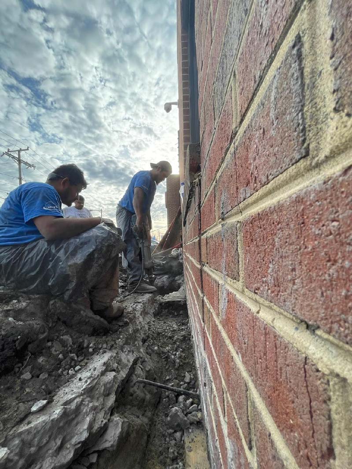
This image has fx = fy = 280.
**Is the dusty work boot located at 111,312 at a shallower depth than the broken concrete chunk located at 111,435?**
Nope

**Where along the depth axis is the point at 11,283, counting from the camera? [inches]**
69.4 in

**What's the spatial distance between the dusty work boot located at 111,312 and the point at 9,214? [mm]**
977 mm

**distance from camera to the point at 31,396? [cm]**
126.4 cm

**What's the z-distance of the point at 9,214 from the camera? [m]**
1.893 m

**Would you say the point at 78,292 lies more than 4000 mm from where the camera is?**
Nope

